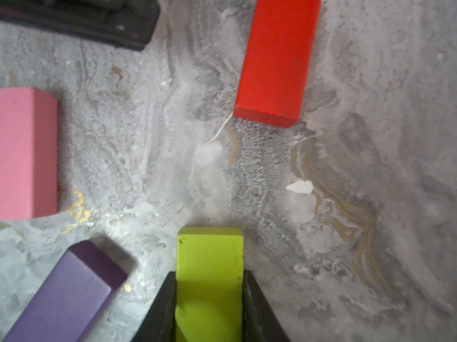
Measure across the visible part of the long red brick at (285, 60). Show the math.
Physical span ≈ 2.9 cm
Edges: (245, 53), (309, 65)
Apparent span = √((309 - 245)² + (65 - 53)²) = 65 px
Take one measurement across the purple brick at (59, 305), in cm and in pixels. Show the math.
Physical span ≈ 2.9 cm
Edges: (38, 290), (91, 328)
Apparent span = √((91 - 38)² + (328 - 290)²) = 65 px
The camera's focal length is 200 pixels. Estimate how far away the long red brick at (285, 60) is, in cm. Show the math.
Depth = focal length × physical span / apparent span = 200 × 2.9 / 65 = 8.9 cm
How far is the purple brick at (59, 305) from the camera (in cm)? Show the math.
Depth = focal length × physical span / apparent span = 200 × 2.9 / 65 = 8.9 cm
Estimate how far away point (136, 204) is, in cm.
10.3
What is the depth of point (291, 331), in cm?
9.6
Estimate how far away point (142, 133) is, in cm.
10.5
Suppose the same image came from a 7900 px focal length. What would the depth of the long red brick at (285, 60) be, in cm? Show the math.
Depth = focal length × physical span / apparent span = 7900 × 2.9 / 65 = 352.5 cm
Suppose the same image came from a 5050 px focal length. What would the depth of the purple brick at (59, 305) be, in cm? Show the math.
Depth = focal length × physical span / apparent span = 5050 × 2.9 / 65 = 225.3 cm
